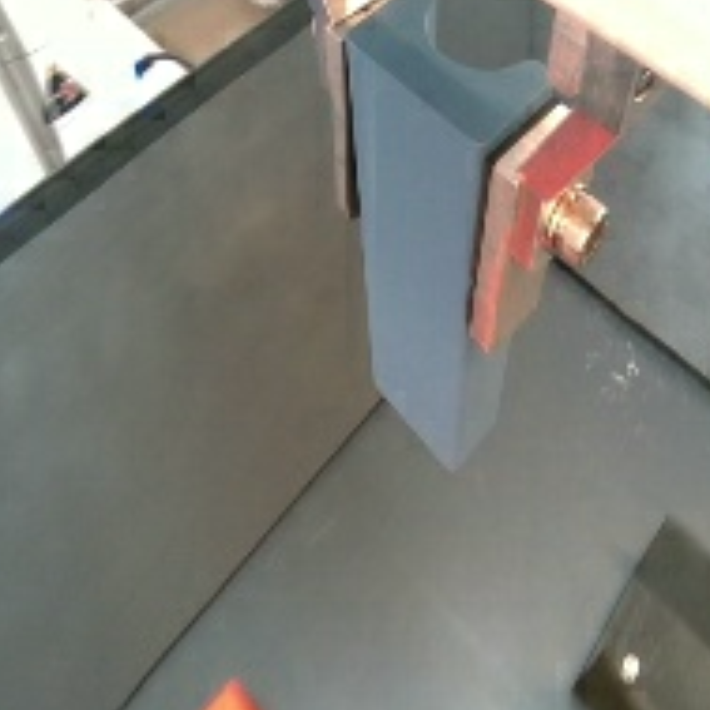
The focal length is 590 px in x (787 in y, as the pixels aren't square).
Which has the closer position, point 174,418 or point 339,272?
point 174,418

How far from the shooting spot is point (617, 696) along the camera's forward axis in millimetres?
327

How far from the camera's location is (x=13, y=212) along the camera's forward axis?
0.383m

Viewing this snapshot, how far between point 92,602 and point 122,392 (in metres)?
0.100

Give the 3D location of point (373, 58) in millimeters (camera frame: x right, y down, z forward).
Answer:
(4, -47, 124)

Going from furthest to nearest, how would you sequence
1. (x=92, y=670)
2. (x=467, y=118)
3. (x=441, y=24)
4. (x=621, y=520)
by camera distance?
(x=441, y=24)
(x=621, y=520)
(x=92, y=670)
(x=467, y=118)

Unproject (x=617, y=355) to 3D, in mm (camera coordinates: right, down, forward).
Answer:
(223, 0, 484)

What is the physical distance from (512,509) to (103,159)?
33.2 centimetres

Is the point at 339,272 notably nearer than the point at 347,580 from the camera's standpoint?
No

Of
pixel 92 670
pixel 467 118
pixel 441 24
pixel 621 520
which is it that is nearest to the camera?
pixel 467 118

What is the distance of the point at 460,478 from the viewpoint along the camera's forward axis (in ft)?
1.461

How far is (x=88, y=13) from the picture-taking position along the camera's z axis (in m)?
0.501

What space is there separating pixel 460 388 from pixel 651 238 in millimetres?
394

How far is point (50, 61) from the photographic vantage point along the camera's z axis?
1.543ft

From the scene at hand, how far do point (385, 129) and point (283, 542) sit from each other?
33.8 centimetres

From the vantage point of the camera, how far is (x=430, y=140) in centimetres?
12.0

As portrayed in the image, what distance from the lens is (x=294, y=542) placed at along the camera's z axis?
1.418 ft

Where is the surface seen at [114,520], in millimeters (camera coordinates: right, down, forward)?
(-151, 78, 379)

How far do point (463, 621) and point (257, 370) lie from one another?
0.195 meters

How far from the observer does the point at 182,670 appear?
399mm

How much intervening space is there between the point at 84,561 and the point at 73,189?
0.171 metres

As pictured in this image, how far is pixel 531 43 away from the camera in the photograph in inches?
20.80

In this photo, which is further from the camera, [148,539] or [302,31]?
[302,31]
